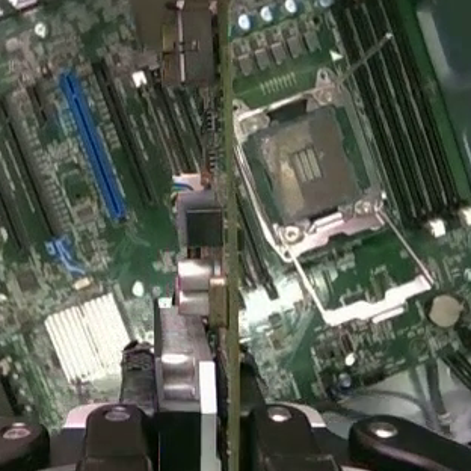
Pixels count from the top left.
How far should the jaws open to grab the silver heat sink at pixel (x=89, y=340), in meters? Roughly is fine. 0.04 meters
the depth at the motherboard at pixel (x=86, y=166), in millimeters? 355 millimeters
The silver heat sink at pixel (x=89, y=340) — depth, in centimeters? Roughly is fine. 36 centimeters
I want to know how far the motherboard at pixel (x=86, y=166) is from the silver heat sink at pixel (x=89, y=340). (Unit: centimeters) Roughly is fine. 10 centimeters
